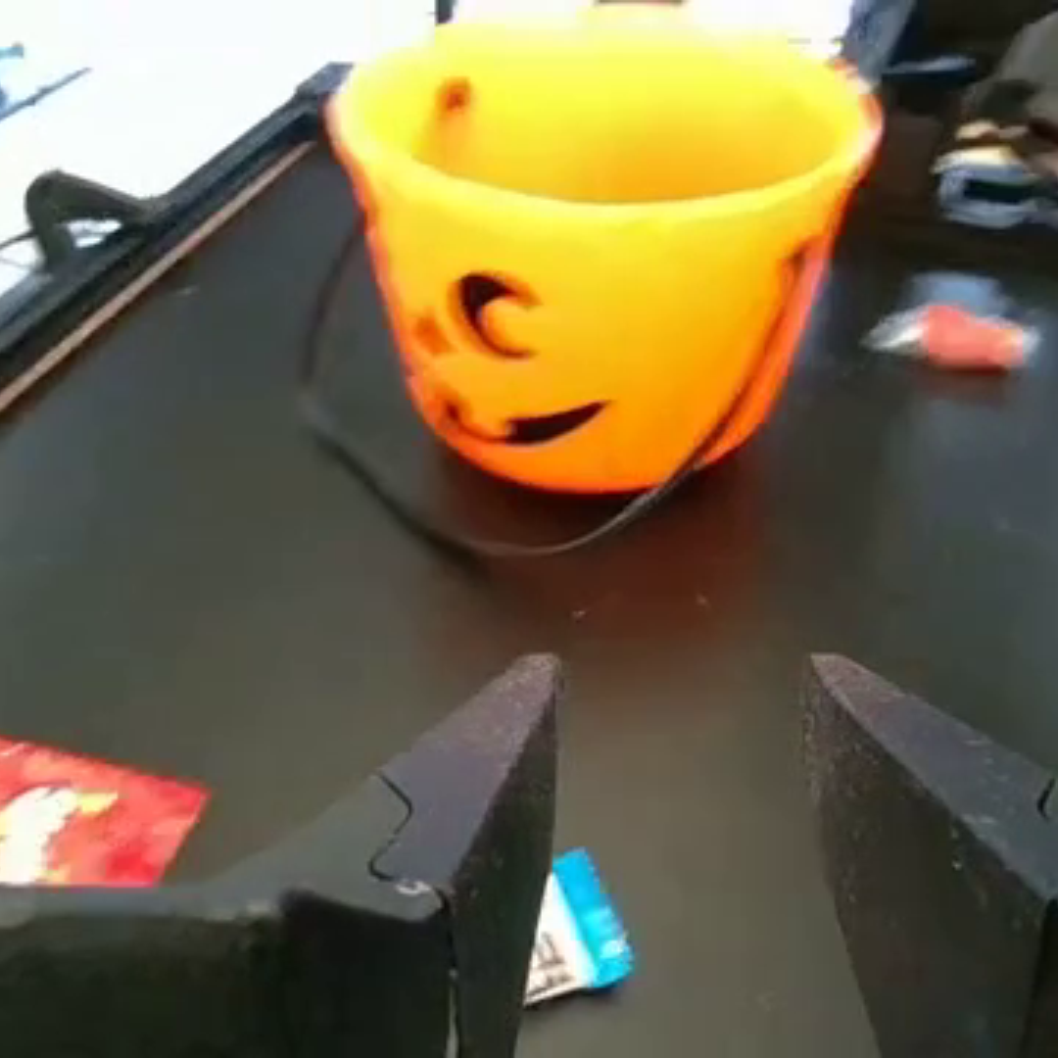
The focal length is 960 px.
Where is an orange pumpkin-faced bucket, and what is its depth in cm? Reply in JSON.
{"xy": [606, 160], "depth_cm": 40.4}
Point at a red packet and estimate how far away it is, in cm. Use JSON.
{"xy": [27, 818], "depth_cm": 26.8}
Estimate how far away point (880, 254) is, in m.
0.507
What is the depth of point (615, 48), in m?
0.381
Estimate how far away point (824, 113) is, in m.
0.336
